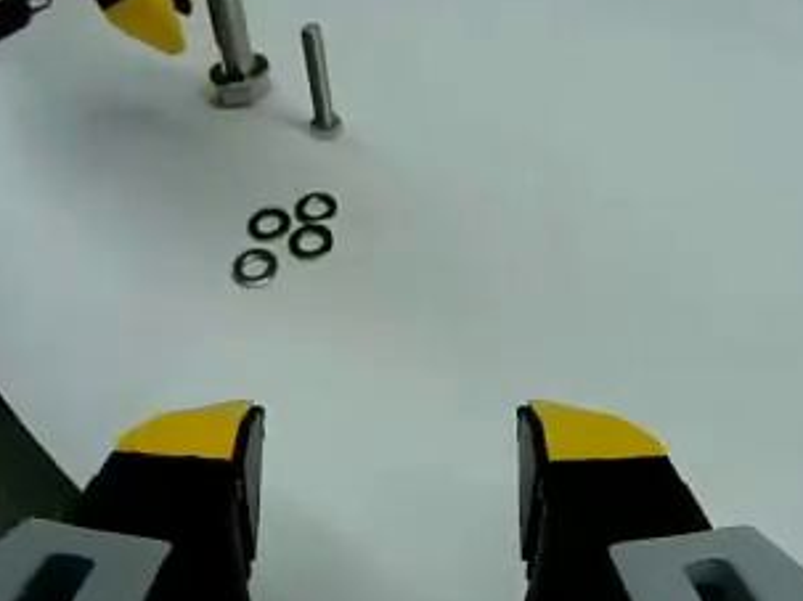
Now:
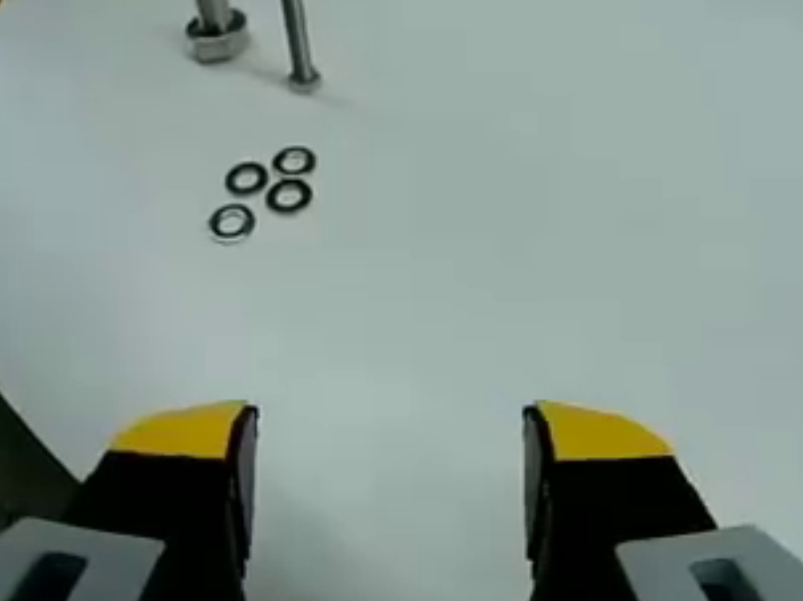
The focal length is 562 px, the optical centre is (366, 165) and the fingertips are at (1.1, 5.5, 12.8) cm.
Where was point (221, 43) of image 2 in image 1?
[243, 88]
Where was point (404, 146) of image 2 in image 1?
[423, 193]
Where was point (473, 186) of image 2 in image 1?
[489, 231]
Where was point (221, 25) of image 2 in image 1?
[243, 70]
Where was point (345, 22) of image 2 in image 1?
[367, 70]
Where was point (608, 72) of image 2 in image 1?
[622, 115]
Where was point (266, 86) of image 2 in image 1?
[288, 131]
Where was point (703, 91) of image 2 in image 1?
[715, 130]
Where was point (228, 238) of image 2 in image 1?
[250, 282]
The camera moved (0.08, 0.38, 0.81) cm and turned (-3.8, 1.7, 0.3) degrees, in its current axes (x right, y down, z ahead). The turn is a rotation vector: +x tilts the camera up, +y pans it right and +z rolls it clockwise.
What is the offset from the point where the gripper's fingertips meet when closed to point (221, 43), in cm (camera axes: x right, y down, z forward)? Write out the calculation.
In image 1: (243, 88)
Lens distortion: small
Without the rotation = (243, 88) rotated by (3.8, -1.7, -0.3) degrees = (223, 50)
Shift in y = 50 − 43 = 7 px, too small to triangulate
Estimated depth ≈ 29.9 cm
Right of the camera ≈ -8.0 cm
Down from the camera ≈ -6.8 cm
From the fingertips = (right, down, depth) − fingertips = (-8.0, -6.8, 29.9) − (1.1, 5.5, 12.8) = (-9.1, -12.3, 17.1) cm
Would the fingertips close on that exact spot? no
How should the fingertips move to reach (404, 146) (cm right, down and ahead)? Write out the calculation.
In image 1: (423, 193)
Lens distortion: small
Without the rotation = (423, 193) rotated by (3.8, -1.7, -0.3) degrees = (406, 155)
Shift in y = 155 − 146 = 9 px, too small to triangulate
Estimated depth ≈ 24.7 cm
Right of the camera = (x − centre x) × depth ÷ focal length = (404 − 366) × 24.7 ÷ 562 = 1.7 cm
Down from the camera = (y − centre y) × depth ÷ focal length = (146 − 165) × 24.7 ÷ 562 = -0.8 cm
From the fingertips = (right, down, depth) − fingertips = (1.7, -0.8, 24.7) − (1.1, 5.5, 12.8) = (0.6, -6.3, 11.9) cm
Would the fingertips close on that exact spot? no
